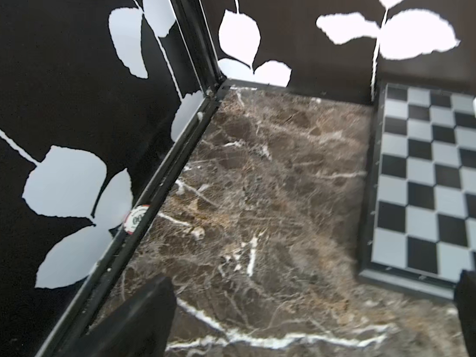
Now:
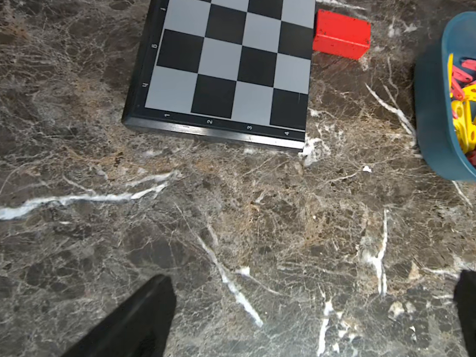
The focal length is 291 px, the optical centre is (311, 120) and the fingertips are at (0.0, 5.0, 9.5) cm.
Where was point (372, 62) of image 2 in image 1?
out of view
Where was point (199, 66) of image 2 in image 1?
[406, 229]
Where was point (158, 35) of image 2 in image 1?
[374, 204]
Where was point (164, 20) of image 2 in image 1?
[377, 194]
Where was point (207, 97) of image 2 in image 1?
[416, 255]
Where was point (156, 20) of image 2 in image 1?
[372, 193]
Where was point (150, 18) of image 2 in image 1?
[367, 192]
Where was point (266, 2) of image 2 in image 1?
[448, 177]
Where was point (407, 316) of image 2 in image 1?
out of view
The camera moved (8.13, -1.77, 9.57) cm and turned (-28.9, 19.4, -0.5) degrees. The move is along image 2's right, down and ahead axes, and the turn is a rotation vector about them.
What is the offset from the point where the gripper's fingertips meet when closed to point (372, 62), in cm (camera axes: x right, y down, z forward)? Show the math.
In image 1: out of view, so can't triangulate
Depth by eye ≈ 32.9 cm
Right of the camera ≈ 6.9 cm
Down from the camera ≈ -6.1 cm
From the fingertips = (right, down, depth) - fingertips = (6.9, -6.1, 32.9) - (0.0, 5.0, 9.5) = (6.9, -11.1, 23.4) cm
Is that point where the fingertips would close? no
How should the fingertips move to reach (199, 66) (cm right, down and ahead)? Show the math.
In image 1: (406, 229)
Lens distortion: small
Without the rotation = (406, 229) rotated by (28.9, -19.4, 0.5) degrees = (300, 75)
Disparity in x = 300 - 199 = 101 px
Pixels from centre = 300 - 311 = -11 px
Depth = (focal length · move right - pixels from centre · move ahead) / disparity = (291 · 8.13 - (-11) · 9.57) / 101 = (2365.83 - (-105.27)) / 101 = 2471.1 / 101 = 24.5 cm
Right of the camera ≈ -9.4 cm
Down from the camera ≈ -4.3 cm
From the fingertips = (right, down, depth) - fingertips = (-9.4, -4.3, 24.5) - (0.0, 5.0, 9.5) = (-9.4, -9.3, 15.0) cm
Is that point where the fingertips would close? no
